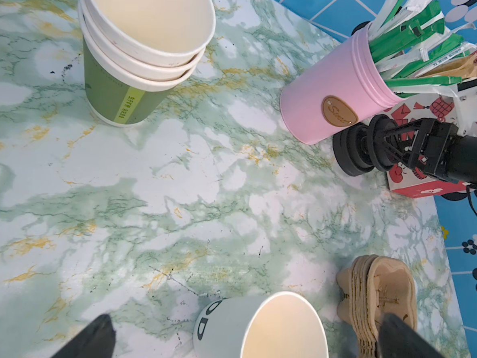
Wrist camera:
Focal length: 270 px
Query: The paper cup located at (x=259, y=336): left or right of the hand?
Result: right
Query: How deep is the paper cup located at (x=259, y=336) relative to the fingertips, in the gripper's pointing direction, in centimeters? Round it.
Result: 12
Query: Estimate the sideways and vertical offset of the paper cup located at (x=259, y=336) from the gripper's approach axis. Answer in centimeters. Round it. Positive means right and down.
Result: 2, 19
